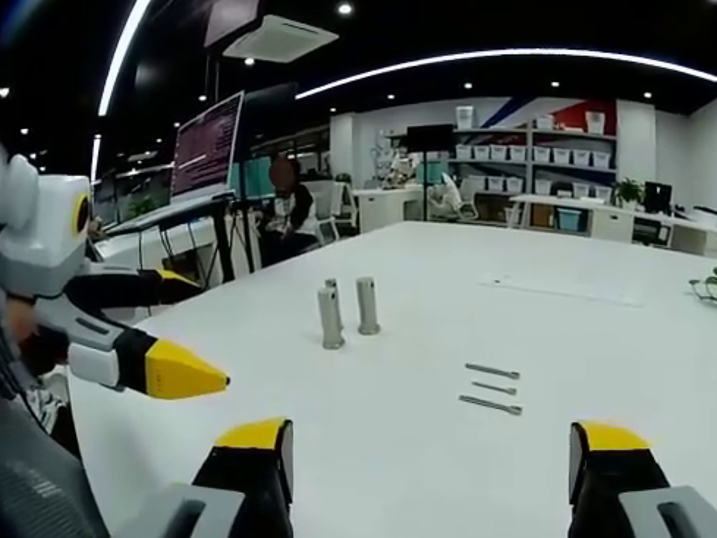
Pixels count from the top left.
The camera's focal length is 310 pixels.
Is the spot at (342, 455) farther from the camera than the spot at (662, 279), or is it the other way around? -> the spot at (662, 279)
Report the depth value at the spot at (283, 483). I need it in centimeters. Round it. Spell it out. -> eleven centimetres
Find how much deeper the spot at (170, 280) is than the spot at (559, 418) in this image. I need it in centimeters. Round it. Spell it out. -> four centimetres
So how far away from us is the spot at (478, 107) in this picture, in centimeters? Round it. Spell it out. -> four hundred ninety-seven centimetres
Give the depth of the spot at (503, 310) relative to the camera. I need it in centimeters. Round it. Spell it out. -> thirty-eight centimetres
